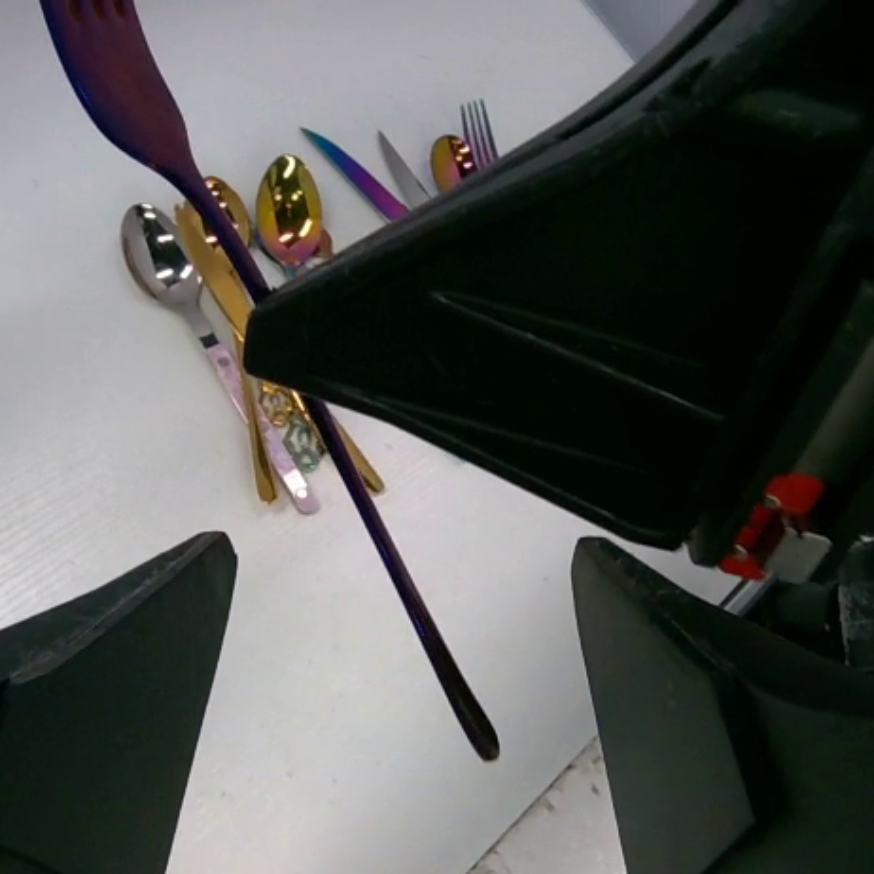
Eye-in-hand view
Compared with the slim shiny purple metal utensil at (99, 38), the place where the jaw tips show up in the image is lower.
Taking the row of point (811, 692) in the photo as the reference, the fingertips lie above it.
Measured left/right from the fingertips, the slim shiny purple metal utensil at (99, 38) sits 4.8 centimeters to the left.
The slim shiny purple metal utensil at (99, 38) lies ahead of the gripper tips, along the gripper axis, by 4.6 centimeters.
